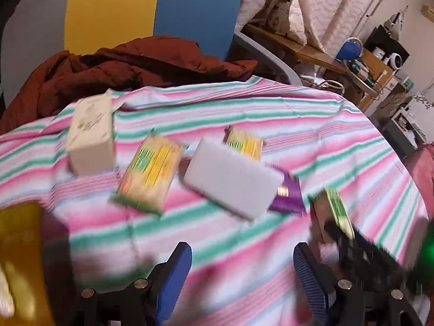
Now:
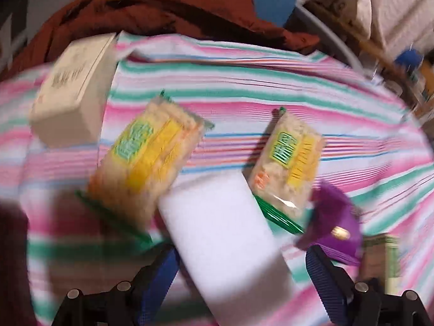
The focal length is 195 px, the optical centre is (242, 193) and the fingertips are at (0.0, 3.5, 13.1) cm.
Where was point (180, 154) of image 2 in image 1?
[172, 165]
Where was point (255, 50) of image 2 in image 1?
[205, 88]
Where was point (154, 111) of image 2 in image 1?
[151, 141]
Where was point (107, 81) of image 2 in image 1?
[112, 126]
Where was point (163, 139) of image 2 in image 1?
[161, 157]
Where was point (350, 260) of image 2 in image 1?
[300, 211]
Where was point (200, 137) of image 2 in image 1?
[181, 154]
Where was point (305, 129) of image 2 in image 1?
[247, 136]
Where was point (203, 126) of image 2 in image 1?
[182, 147]
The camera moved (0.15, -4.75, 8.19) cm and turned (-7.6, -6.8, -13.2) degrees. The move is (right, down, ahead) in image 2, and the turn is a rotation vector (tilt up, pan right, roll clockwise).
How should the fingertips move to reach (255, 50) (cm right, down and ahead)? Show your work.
In image 1: (205, 88)
Lens distortion: too large to triangulate
Depth by eye ≈ 21.7 cm
Right of the camera ≈ 1.8 cm
Down from the camera ≈ -19.6 cm
From the fingertips = (right, down, depth) - fingertips = (1.8, -19.6, 21.7) - (0.0, 3.5, 13.1) = (1.8, -23.1, 8.6) cm
Would the fingertips close on that exact spot? no
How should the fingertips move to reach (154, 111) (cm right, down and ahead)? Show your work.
In image 1: (151, 141)
Lens distortion: noticeable, but triangulation still works here
Without the rotation = (151, 141) rotated by (7.6, 6.8, 13.2) degrees = (191, 98)
Disparity in x = 191 - 154 = 37 px
Pixels from centre = 191 - 242 = -51 px
Depth = (focal length × move right - pixels from centre × move ahead) / disparity = (195 × 0.15 - (-51) × 8.19) / 37 = (29.25 - (-417.69)) / 37 = 446.94 / 37 = 12.1 cm
Right of the camera ≈ -6.3 cm
Down from the camera ≈ -5.8 cm
From the fingertips = (right, down, depth) - fingertips = (-6.3, -5.8, 12.1) - (0.0, 3.5, 13.1) = (-6.3, -9.3, -1.0) cm
Would the fingertips close on that exact spot? no
